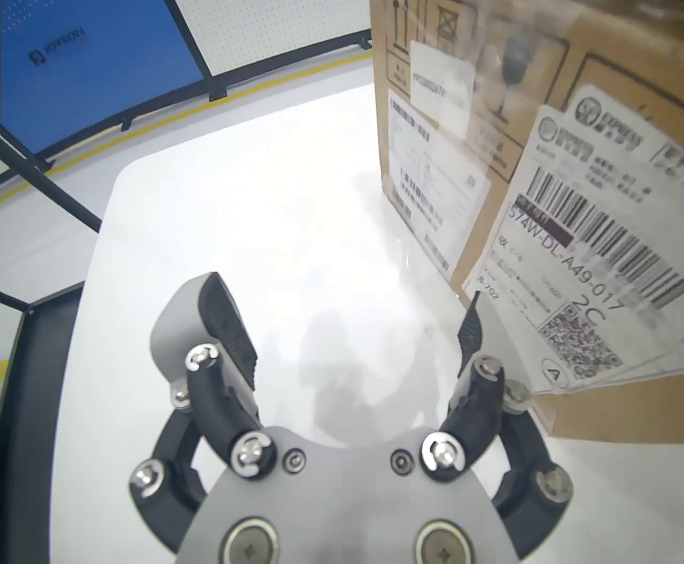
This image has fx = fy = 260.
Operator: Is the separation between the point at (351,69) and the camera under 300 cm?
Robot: yes
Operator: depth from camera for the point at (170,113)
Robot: ~182.4 cm
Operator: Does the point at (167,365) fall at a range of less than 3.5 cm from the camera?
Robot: no
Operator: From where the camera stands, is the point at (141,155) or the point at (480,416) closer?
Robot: the point at (480,416)
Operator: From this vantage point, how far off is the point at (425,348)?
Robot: ~17.8 cm
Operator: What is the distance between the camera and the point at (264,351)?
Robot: ~19.3 cm
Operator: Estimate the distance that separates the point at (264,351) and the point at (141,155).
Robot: ~210.0 cm
